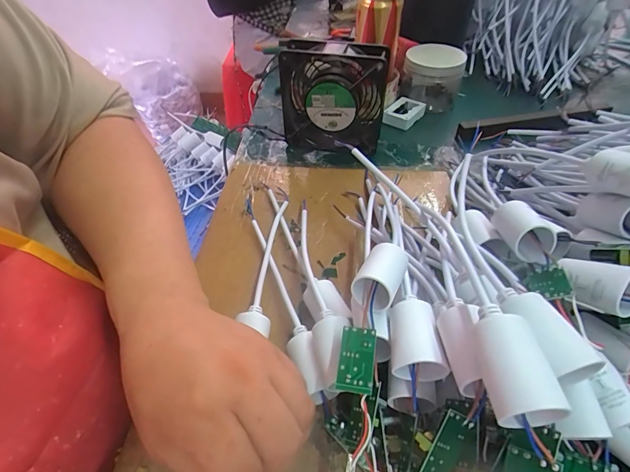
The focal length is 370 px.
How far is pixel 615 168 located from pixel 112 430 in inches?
14.28

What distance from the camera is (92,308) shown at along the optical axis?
0.258 m

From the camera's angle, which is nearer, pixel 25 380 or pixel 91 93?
pixel 25 380

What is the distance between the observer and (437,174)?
435mm

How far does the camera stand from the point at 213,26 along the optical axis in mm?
1812

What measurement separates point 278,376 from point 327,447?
0.243 feet

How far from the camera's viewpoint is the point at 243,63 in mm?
1294

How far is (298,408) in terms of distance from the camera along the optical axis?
20.1cm

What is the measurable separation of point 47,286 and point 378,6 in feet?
1.493

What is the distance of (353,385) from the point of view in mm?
208

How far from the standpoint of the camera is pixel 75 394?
21.6 centimetres

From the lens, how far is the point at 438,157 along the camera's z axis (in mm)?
455

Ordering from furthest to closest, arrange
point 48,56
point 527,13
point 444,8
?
point 444,8 > point 527,13 > point 48,56

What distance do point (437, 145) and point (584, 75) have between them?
1.041 ft

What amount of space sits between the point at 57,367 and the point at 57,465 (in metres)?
0.052

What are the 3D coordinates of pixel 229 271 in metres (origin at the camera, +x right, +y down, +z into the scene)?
(-0.080, 0.034, 0.343)

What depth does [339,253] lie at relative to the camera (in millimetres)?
353

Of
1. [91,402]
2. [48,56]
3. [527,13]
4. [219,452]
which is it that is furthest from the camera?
[527,13]

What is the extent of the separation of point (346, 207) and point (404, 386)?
22.4 centimetres

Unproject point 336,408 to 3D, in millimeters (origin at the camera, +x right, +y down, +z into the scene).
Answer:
(15, 121, 255)

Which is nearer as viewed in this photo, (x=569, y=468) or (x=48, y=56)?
(x=569, y=468)

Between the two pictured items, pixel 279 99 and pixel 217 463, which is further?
pixel 279 99

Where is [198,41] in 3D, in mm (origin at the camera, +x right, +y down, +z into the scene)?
(-604, -1016, 1903)
